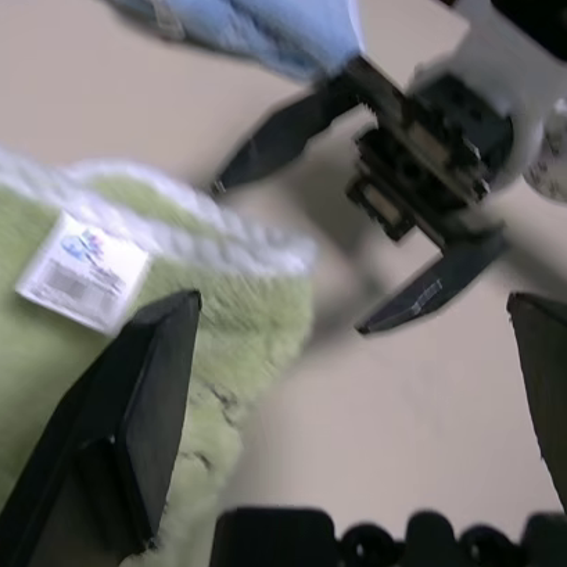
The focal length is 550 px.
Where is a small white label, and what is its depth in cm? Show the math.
Location: (86, 273)
Opposite edges: (39, 252), (135, 295)
Apparent size = √((135 - 39)² + (295 - 252)²) = 105 px
True size ≈ 2.7 cm
Distance = focal length · true size / apparent size = 550 · 2.7 / 105 = 14.1 cm
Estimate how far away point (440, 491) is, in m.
0.23
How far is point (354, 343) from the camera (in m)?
0.25
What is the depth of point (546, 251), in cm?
37.6
